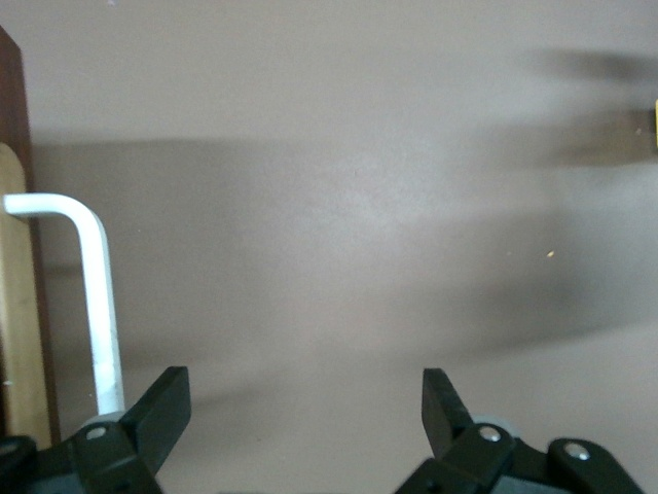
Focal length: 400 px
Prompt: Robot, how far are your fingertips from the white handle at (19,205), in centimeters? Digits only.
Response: 13.5

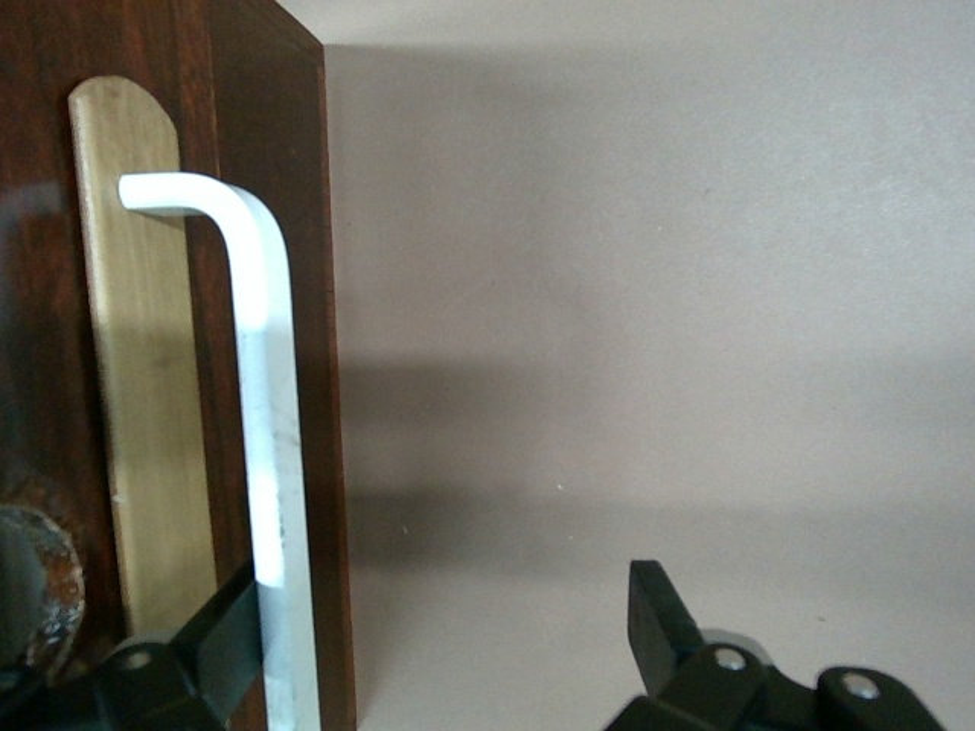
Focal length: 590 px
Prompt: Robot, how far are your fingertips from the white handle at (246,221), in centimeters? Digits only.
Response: 11.0

